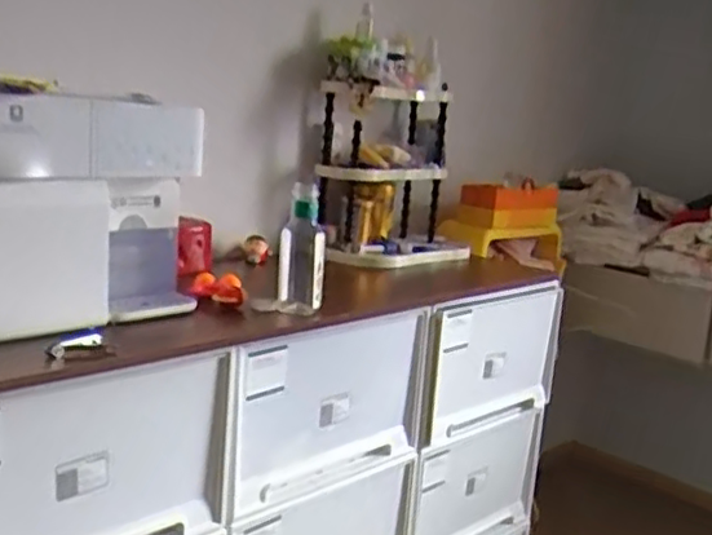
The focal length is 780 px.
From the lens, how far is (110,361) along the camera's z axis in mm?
988

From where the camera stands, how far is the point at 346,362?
4.197 feet

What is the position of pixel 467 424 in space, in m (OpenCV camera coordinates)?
(0.224, 0.316, 1.578)

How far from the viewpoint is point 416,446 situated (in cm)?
147.9

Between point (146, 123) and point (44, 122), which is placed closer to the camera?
point (44, 122)

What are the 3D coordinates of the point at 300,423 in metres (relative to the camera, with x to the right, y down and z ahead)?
(-0.089, 0.249, 1.254)

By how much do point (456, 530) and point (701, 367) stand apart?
99.9 cm

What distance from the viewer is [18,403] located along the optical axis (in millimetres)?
904

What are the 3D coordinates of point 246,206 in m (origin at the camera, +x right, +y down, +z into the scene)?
(-0.224, -0.125, 1.599)

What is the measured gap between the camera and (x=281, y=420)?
1.218 m

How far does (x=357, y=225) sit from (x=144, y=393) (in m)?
0.748

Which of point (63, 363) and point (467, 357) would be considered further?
point (467, 357)

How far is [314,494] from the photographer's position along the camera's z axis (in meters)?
1.311

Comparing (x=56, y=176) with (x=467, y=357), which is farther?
(x=467, y=357)

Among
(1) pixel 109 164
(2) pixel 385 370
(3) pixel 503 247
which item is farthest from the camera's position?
(3) pixel 503 247

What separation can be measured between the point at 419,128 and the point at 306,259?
27.34 inches

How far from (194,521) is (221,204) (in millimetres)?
684

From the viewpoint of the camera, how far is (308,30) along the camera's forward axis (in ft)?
5.447

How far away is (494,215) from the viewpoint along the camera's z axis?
1951mm

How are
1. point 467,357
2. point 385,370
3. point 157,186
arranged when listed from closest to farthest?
point 157,186 → point 385,370 → point 467,357

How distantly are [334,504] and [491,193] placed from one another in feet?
2.965

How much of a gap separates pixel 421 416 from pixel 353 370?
0.783ft

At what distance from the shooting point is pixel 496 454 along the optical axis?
1.705 m
